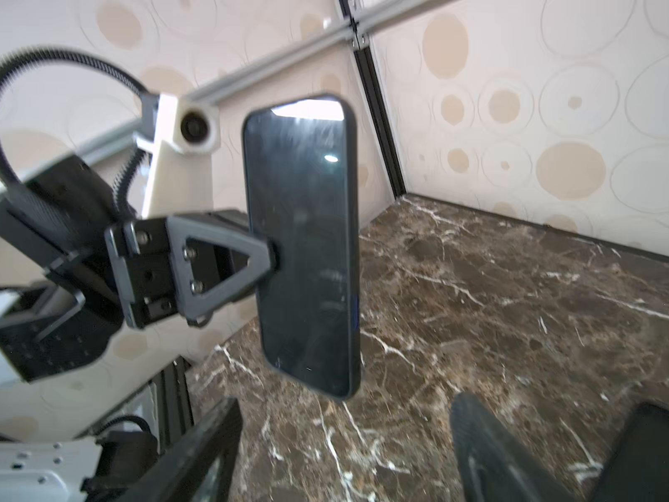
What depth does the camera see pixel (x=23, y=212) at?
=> Around 20.1 cm
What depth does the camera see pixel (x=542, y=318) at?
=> Around 41.0 cm
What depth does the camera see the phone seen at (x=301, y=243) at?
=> Around 15.1 cm
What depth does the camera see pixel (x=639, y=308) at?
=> Around 36.7 cm
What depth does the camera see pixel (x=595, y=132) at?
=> Around 41.9 cm
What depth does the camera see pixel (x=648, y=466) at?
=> Around 26.4 cm
